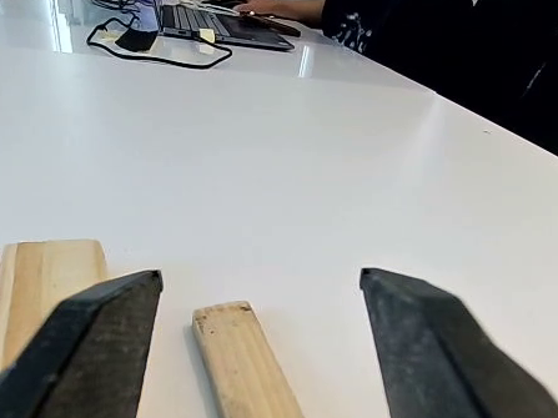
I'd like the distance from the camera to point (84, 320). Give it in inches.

It's roughly 2.5 in from the lens.

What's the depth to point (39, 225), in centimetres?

About 17.4 cm.

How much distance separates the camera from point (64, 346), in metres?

Looks like 0.058 m.

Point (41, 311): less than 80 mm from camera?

No

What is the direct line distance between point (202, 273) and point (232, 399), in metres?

I get 0.068 m.

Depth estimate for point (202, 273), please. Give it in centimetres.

Around 16.2 cm.

